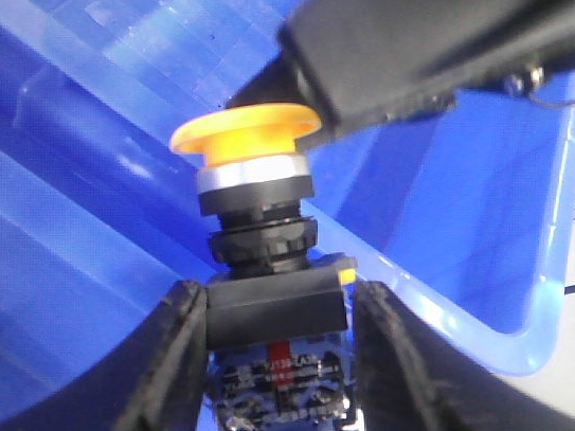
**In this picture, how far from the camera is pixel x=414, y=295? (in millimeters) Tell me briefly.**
The range from the camera to pixel x=414, y=295 is 191 mm.

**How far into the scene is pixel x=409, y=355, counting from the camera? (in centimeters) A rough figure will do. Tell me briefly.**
The z-distance from the camera to pixel x=409, y=355 is 8 cm.

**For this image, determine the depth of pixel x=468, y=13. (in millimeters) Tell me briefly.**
The distance from the camera to pixel x=468, y=13 is 113 mm.

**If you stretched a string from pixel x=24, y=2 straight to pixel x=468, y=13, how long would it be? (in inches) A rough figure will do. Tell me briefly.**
The 3D distance between pixel x=24, y=2 and pixel x=468, y=13 comes to 6 in.

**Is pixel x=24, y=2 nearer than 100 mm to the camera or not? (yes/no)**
no

